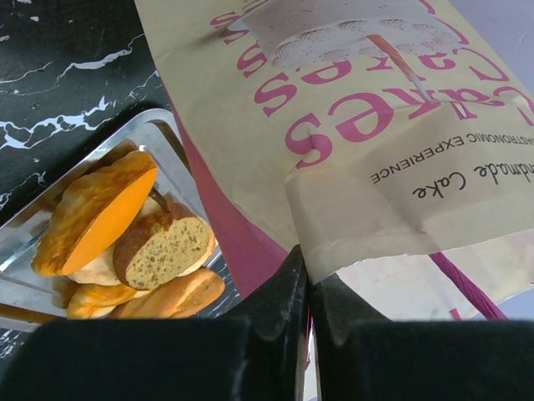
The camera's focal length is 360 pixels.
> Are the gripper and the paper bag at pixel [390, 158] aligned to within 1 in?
No.
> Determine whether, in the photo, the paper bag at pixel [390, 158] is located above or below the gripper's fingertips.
Above.
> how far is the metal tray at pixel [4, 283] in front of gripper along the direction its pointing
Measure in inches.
Approximately 2.9 in.
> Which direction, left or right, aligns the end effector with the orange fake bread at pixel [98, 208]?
Left.
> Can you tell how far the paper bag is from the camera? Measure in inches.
Approximately 5.6 in.
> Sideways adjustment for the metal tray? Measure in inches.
11.3 in to the left.
